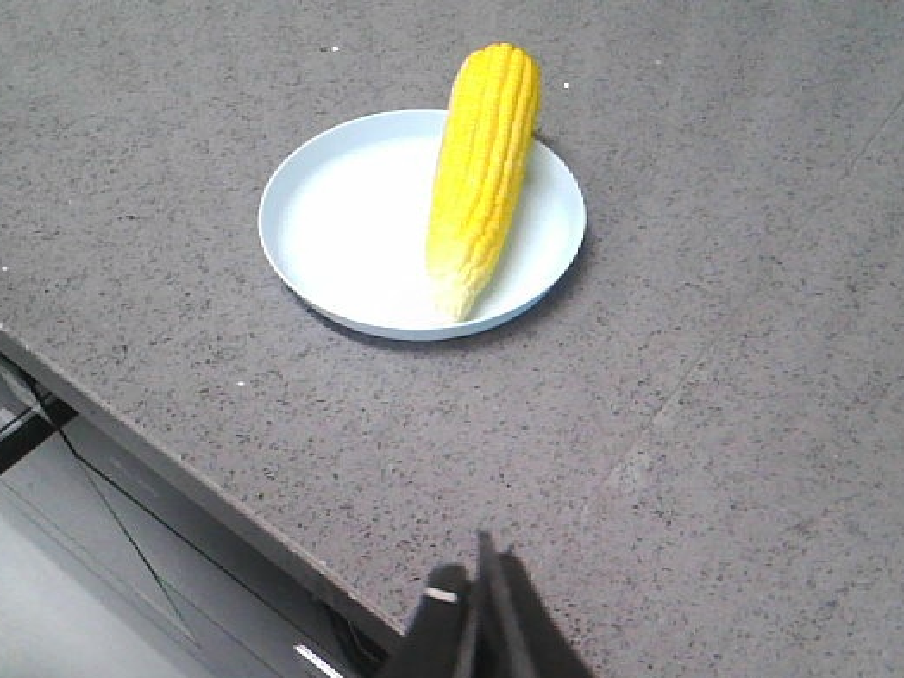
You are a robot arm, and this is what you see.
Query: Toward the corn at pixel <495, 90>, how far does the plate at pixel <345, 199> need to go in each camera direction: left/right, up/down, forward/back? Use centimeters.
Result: Right by 8.9 cm, up by 5.4 cm and back by 3.0 cm.
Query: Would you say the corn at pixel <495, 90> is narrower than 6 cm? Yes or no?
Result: Yes.
